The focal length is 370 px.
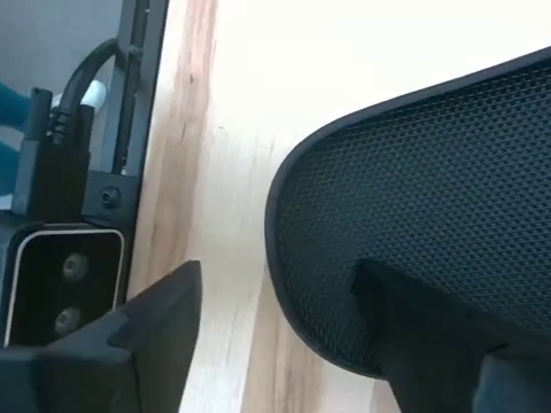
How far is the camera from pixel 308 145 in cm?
11.2

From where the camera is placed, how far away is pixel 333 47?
11.3 cm

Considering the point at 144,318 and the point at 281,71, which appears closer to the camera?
the point at 144,318

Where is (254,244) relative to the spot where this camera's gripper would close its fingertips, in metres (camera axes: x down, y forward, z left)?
(-0.007, 0.007, 0.009)

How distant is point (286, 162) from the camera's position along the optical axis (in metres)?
0.113

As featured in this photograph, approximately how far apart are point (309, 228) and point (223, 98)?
50 millimetres

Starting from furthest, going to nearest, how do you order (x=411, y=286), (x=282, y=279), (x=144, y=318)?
1. (x=282, y=279)
2. (x=411, y=286)
3. (x=144, y=318)

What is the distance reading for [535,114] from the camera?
0.103 m

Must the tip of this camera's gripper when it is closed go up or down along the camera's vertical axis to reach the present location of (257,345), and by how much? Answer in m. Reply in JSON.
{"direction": "down", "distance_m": 0.025}

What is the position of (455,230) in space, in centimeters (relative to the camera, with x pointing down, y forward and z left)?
(0.7, 10.7, -4.9)

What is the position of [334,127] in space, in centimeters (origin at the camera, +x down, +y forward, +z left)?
(-2.3, 10.9, -1.7)

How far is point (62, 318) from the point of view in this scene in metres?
0.107

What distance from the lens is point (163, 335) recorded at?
0.068 meters

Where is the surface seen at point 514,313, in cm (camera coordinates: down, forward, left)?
(2.8, 10.0, -6.2)

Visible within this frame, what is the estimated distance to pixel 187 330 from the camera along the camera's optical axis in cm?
8.4

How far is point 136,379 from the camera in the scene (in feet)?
0.183

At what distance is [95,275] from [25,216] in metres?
0.028

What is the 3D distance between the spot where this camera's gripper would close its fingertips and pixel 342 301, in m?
0.020

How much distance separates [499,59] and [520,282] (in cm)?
6.0

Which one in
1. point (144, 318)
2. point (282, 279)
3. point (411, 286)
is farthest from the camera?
point (282, 279)

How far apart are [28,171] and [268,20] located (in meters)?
0.086

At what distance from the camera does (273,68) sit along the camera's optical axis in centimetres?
11.6

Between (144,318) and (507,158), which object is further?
(507,158)

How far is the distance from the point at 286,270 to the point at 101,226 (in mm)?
63

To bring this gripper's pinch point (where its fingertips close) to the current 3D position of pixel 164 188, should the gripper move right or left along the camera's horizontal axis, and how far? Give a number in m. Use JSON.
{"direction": "left", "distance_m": 0.040}

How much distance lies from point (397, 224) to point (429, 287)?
0.082ft
